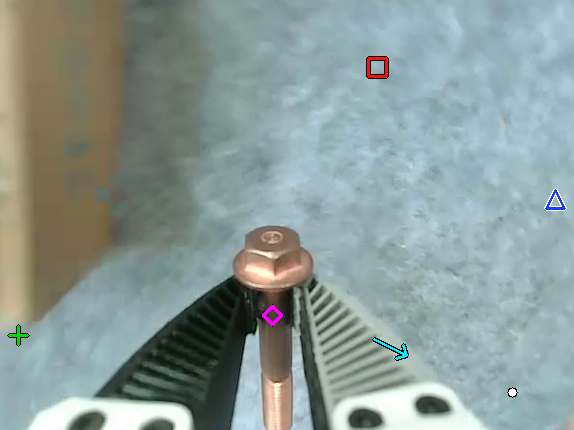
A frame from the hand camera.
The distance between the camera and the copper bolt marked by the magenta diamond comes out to 11.3 centimetres.
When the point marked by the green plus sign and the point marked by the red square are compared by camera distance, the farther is the point marked by the green plus sign.
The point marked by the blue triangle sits 14.1 centimetres from the camera.
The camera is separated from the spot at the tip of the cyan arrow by 8.5 centimetres.
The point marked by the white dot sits 17.3 centimetres from the camera.
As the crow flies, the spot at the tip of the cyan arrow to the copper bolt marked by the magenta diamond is 4.0 centimetres.
